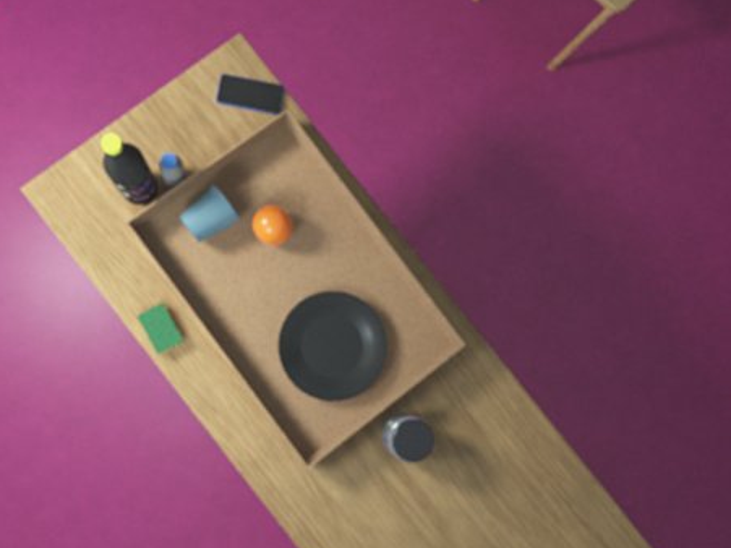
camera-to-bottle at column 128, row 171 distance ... 3.9 ft
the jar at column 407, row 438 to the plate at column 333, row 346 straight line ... 0.8 ft
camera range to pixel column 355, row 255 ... 4.8 ft
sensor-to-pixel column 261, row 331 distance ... 4.6 ft
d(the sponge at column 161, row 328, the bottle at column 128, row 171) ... 1.1 ft
